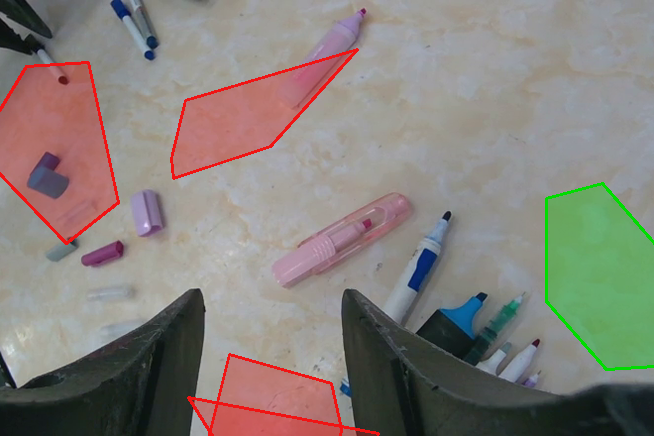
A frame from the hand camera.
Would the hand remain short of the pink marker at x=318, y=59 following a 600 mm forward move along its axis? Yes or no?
No
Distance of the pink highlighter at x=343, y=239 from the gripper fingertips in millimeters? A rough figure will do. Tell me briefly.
My estimate: 165 mm.
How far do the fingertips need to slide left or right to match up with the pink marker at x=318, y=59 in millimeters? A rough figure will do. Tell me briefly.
Probably 33 mm right.
